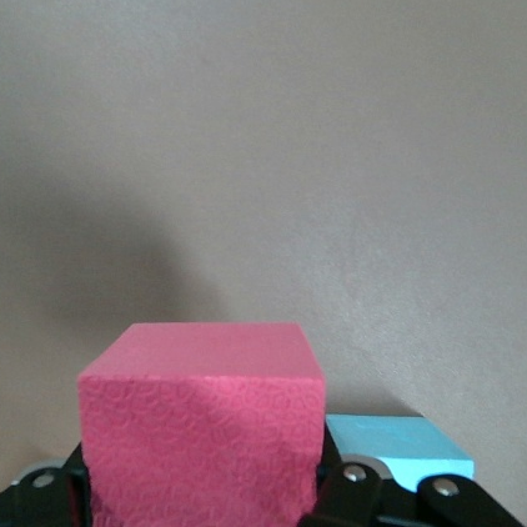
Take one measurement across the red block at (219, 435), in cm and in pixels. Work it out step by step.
Real size ≈ 5.7 cm
Endpoints: (83, 435), (322, 435)
Size in pixels = 322 − 83 = 239 px
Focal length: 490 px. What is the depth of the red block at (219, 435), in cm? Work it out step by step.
Distance from the camera = focal length × real size / size in pixels = 490 × 5.7 / 239 = 11.7 cm
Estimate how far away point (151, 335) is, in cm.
15.3
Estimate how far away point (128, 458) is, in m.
0.114
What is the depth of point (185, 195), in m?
0.280
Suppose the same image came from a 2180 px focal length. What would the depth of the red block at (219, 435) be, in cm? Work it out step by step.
Distance from the camera = focal length × real size / size in pixels = 2180 × 5.7 / 239 = 52.0 cm
